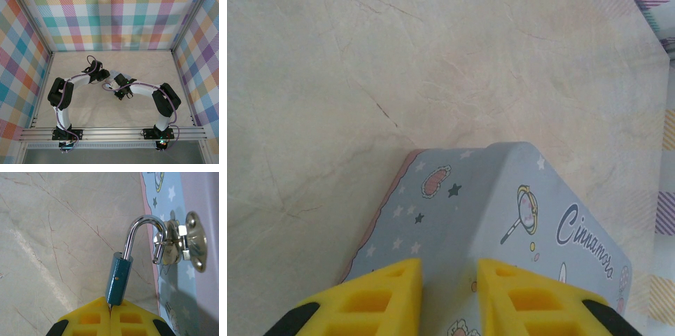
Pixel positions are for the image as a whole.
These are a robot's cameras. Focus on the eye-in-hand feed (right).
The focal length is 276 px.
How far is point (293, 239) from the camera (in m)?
0.124
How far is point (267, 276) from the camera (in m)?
0.118
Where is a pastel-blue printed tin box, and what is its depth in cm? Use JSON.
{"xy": [508, 211], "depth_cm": 10.3}
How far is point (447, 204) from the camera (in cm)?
11.3
